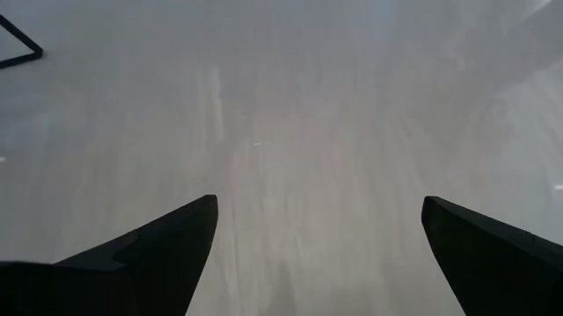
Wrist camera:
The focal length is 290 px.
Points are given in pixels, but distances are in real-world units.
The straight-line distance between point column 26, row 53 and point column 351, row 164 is 0.378 m.
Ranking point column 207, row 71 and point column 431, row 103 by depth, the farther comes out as point column 207, row 71.
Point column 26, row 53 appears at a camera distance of 0.317 m.
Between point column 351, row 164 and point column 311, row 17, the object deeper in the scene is point column 311, row 17.
